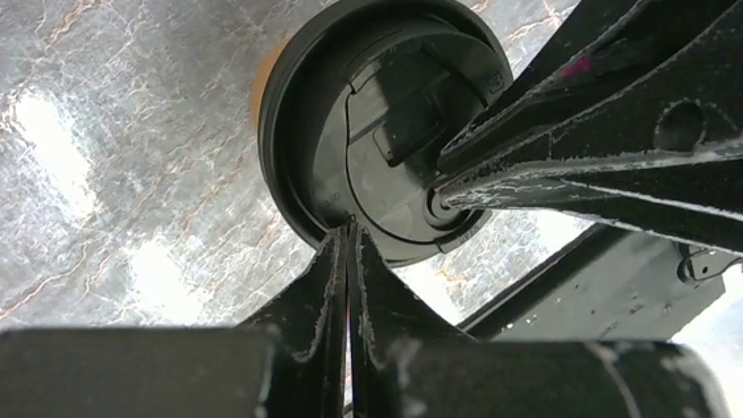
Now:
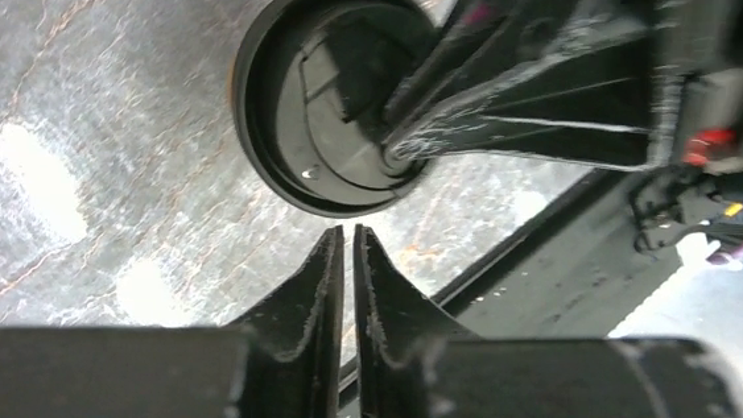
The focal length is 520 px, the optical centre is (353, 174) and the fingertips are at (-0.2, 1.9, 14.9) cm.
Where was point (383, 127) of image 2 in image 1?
[434, 173]
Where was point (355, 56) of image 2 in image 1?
[410, 90]
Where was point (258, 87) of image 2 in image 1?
[292, 117]
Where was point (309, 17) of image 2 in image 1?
[359, 40]
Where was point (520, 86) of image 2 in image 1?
[641, 170]
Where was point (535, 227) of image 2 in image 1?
[571, 249]
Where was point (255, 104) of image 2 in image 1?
[287, 138]
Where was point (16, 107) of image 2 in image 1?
[12, 119]
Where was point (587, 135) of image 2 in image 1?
[702, 217]
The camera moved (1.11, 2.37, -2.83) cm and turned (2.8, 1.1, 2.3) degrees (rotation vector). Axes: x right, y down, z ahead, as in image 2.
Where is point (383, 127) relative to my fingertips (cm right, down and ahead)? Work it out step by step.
In image 1: (434, 173)
Lens distortion: small
With the camera's turn undone = (434, 173) rotated by (-2.8, -1.1, -2.3) degrees = (424, 195)
Shift in y = 195 − 127 = 68 px
Pixels from centre = 195 − 174 = 21 px
Depth = (focal length × move down − pixels from centre × move ahead) / shift = (520 × 2.37 − 21 × (-2.83)) / 68 = (1232.4 − (-59.43)) / 68 = 1291.83 / 68 = 19.0 cm
Right of the camera = (x − centre x) × depth / focal length = (383 − 353) × 19.0 / 520 = 1.1 cm
Down from the camera = (y − centre y) × depth / focal length = (127 − 174) × 19.0 / 520 = -1.7 cm
From the fingertips = (right, down, depth) − fingertips = (1.1, -1.7, 19.0) − (-0.2, 1.9, 14.9) = (1.3, -3.6, 4.1) cm
Between the fingers? no
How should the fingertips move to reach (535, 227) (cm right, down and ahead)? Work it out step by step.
In image 1: (571, 249)
Lens distortion: small
With the camera's turn undone = (571, 249) rotated by (-2.8, -1.1, -2.3) degrees = (564, 266)
Shift in y = 266 − 227 = 39 px
Pixels from centre = 266 − 174 = 92 px
Depth = (focal length × move down − pixels from centre × move ahead) / shift = (520 × 2.37 − 92 × (-2.83)) / 39 = (1232.4 − (-260.36)) / 39 = 1492.76 / 39 = 38.3 cm
Right of the camera = (x − centre x) × depth / focal length = (535 − 353) × 38.3 / 520 = 13.4 cm
Down from the camera = (y − centre y) × depth / focal length = (227 − 174) × 38.3 / 520 = 3.9 cm
From the fingertips = (right, down, depth) − fingertips = (13.4, 3.9, 38.3) − (-0.2, 1.9, 14.9) = (13.6, 2.0, 23.4) cm
Between the fingers? no
